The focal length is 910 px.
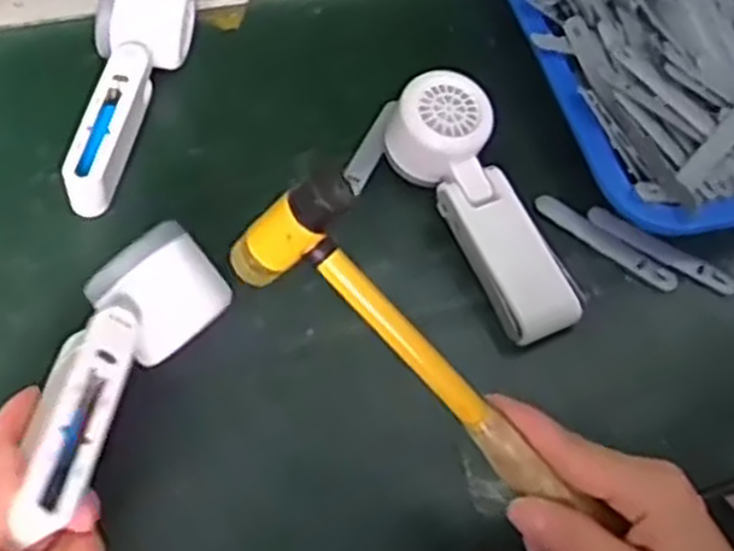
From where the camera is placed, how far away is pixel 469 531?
0.494 m

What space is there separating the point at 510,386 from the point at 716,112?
0.738ft

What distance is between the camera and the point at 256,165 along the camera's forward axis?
0.556 metres

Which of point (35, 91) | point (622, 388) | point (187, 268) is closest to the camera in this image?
point (187, 268)

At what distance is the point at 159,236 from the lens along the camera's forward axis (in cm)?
47.3

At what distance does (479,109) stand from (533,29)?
0.347 ft

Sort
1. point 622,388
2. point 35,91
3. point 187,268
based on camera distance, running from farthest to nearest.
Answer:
point 35,91
point 622,388
point 187,268

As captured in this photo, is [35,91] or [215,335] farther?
[35,91]

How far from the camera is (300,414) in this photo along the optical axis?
50.2 cm

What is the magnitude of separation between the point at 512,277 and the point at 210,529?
0.206 meters

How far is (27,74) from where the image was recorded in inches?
22.67

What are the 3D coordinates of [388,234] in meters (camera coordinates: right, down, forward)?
(0.013, -0.028, 0.562)

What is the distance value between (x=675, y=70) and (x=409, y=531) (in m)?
0.334

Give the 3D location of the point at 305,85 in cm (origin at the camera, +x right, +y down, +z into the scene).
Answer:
(-4.2, -13.1, 60.5)

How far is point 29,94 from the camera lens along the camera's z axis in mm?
571

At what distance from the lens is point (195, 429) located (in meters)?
0.478

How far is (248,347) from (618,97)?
0.934 ft

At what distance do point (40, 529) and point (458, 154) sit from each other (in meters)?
0.300

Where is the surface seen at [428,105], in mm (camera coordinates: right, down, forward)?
(37, -103, 535)

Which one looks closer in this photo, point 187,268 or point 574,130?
point 187,268

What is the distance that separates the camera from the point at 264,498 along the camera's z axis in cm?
48.3

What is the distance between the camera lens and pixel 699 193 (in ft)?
1.842
